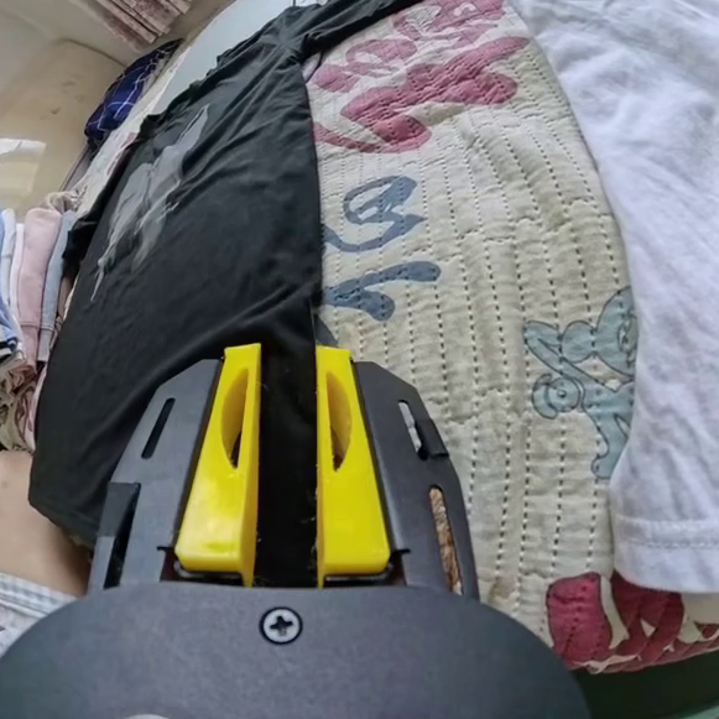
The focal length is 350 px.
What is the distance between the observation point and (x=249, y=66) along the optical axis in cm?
35.7

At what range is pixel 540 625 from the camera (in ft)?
0.375

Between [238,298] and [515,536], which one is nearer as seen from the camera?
[515,536]

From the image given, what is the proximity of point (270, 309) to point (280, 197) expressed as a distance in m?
0.090

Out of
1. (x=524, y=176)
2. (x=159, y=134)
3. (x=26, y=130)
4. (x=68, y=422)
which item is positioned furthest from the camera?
(x=26, y=130)

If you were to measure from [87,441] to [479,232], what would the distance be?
14.34 inches

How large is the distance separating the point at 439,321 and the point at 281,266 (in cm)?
10.2

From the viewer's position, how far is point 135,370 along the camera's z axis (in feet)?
0.818

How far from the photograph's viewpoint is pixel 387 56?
24.6 centimetres

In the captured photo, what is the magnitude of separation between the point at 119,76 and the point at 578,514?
2.212 meters

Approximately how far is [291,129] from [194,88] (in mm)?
363

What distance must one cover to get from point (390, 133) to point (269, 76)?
187mm

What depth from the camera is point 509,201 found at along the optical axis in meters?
0.160

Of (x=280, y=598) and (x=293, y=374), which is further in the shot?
(x=293, y=374)

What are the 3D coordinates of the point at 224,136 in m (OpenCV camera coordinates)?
(-0.131, -0.236, 0.305)

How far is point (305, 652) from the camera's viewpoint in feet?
0.133

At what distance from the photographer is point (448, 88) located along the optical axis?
0.206 metres

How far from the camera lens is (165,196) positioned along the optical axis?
0.333m

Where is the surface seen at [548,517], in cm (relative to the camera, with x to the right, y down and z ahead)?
(7.7, 6.0, 12.2)

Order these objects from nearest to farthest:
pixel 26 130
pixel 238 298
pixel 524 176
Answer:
1. pixel 524 176
2. pixel 238 298
3. pixel 26 130

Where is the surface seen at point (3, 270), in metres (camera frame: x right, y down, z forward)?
(-0.653, -0.173, 0.412)

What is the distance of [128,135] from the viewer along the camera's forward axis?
0.735 meters
